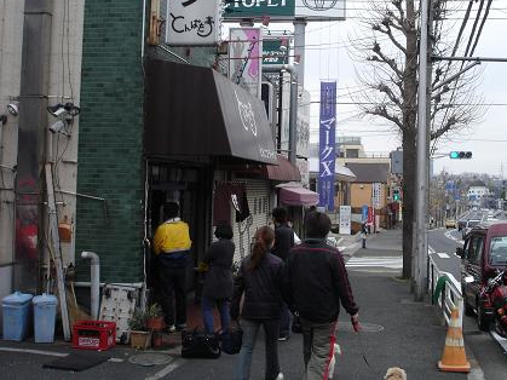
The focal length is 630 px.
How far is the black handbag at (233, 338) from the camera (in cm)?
693.4
